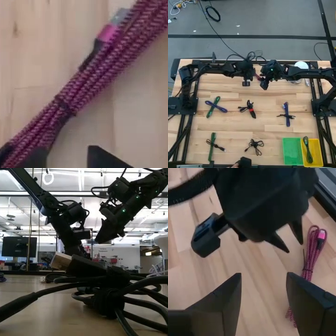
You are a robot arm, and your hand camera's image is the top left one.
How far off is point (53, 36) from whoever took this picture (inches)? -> 6.9 in from the camera.
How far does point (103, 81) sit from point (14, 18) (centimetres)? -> Around 8.2 cm, point to point.
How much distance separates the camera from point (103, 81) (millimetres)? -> Somewhere near 150 mm.
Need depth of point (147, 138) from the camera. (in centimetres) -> Around 14.5 cm.
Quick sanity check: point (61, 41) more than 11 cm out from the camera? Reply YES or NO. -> YES
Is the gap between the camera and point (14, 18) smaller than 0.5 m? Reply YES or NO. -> YES
